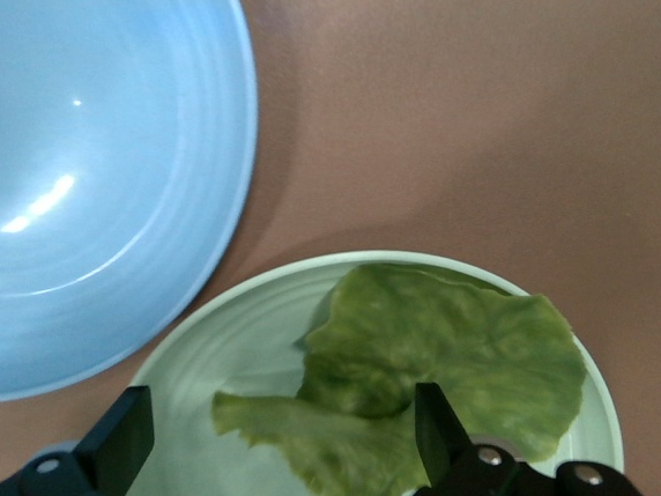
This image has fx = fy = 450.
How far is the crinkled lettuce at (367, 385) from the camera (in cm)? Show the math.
Real span ≈ 13.2 cm
Edge pixels: (216, 427), (569, 330)
Apparent span = √((569 - 216)² + (427 - 330)²) = 366 px
Distance = focal length · real span / apparent span = 450 · 13.2 / 366 = 16.2 cm
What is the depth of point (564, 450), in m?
0.178
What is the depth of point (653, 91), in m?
0.172
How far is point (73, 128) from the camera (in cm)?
15.9
